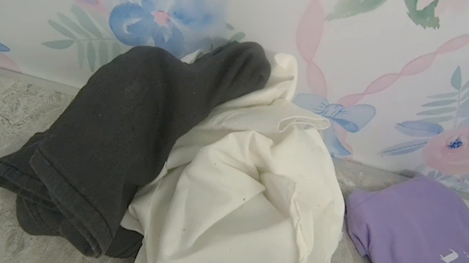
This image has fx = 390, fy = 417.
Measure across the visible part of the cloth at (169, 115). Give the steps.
Actual size ~ 28.8 cm
Opposite edges: (30, 232), (256, 44)
Size in pixels = sqrt((256 - 30)**2 + (232 - 44)**2) = 294 px
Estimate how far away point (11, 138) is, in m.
0.469
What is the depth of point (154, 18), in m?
0.502
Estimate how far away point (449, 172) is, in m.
0.750
